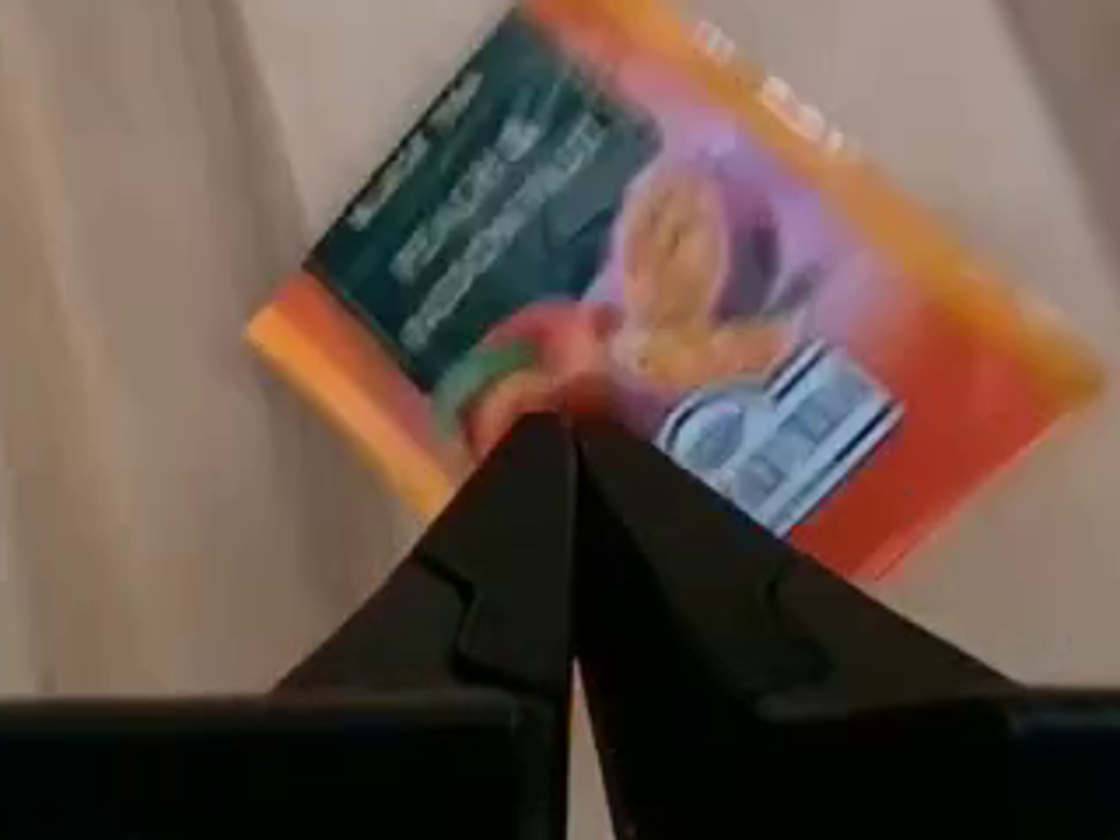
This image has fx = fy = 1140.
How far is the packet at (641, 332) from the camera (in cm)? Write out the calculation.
Real size ≈ 7.5 cm
Opposite edges: (411, 132), (897, 554)
Size in the image = sqrt((897 - 411)^2 + (554 - 132)^2) = 644 px
Distance from the camera = focal length * real size / size in the image = 1140 * 7.5 / 644 = 13.3 cm
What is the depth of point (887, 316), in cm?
12.0
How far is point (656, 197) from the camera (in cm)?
13.1
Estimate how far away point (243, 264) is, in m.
0.157
